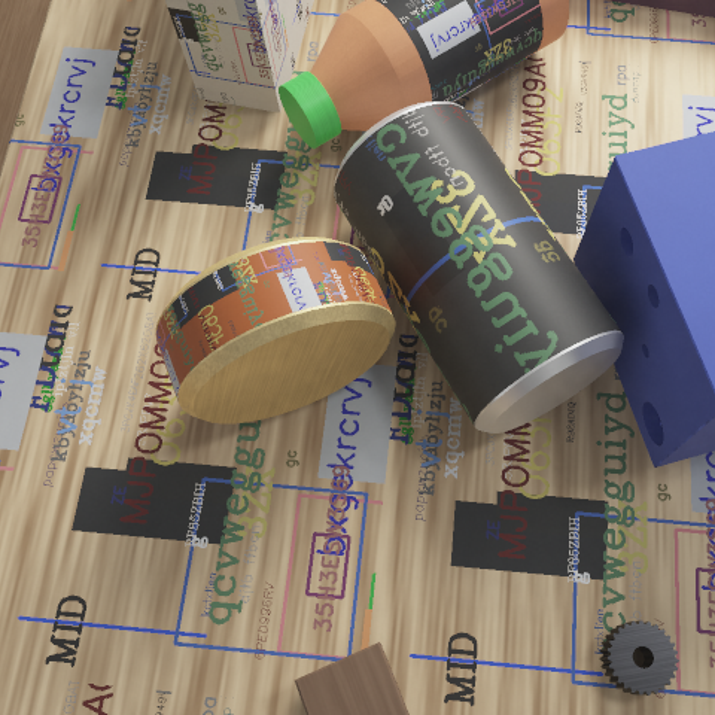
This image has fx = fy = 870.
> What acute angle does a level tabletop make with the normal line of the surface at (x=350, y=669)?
90°
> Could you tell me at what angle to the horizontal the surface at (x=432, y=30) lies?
27°
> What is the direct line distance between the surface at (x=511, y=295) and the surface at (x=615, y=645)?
0.133 m
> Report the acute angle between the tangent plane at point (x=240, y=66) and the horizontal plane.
90°
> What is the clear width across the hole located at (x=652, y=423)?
0.018 m
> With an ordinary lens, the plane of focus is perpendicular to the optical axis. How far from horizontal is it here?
21°
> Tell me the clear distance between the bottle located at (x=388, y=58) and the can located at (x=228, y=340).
0.067 m
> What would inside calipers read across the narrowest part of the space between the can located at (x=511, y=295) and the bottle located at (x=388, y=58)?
0.016 m
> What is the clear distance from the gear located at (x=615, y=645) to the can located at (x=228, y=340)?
0.135 m
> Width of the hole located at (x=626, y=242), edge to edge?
0.011 m
